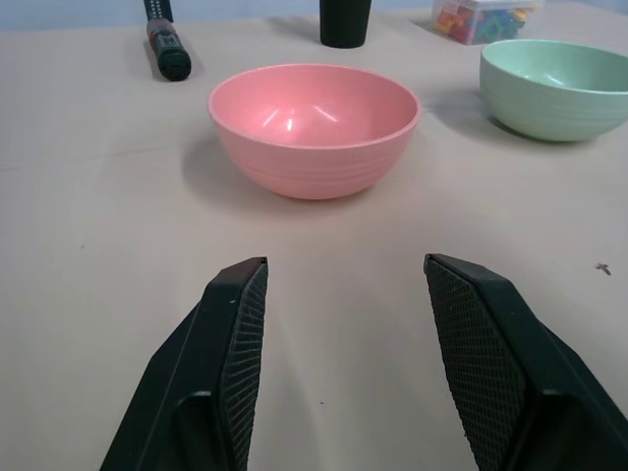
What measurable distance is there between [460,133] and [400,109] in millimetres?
98

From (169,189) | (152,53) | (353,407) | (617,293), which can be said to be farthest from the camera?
(152,53)

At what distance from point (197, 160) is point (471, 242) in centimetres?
20.4

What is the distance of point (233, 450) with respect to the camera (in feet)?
0.209

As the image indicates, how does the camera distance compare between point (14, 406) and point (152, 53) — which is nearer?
point (14, 406)

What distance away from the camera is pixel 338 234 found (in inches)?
9.52

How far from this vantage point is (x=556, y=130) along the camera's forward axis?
12.59 inches

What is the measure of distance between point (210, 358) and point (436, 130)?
1.099 feet

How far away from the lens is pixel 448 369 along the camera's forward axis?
8.7 centimetres

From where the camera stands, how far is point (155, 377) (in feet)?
0.202

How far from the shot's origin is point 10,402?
0.523 ft

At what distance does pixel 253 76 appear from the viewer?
291mm

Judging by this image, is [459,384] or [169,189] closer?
[459,384]

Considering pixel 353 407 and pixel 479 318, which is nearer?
pixel 479 318

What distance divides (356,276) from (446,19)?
540 mm

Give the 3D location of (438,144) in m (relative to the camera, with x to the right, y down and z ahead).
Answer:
(0.103, -0.075, 0.332)

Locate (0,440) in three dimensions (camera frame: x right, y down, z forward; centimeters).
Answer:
(-11.7, 7.7, 14.8)

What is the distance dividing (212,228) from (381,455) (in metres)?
0.158

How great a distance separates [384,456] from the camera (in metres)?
0.141

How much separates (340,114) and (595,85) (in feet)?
0.792

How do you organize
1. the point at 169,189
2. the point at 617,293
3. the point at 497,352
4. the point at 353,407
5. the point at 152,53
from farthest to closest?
1. the point at 152,53
2. the point at 169,189
3. the point at 617,293
4. the point at 353,407
5. the point at 497,352

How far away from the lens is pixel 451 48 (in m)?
0.565

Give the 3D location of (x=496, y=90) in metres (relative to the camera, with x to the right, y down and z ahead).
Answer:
(0.149, -0.119, 0.327)
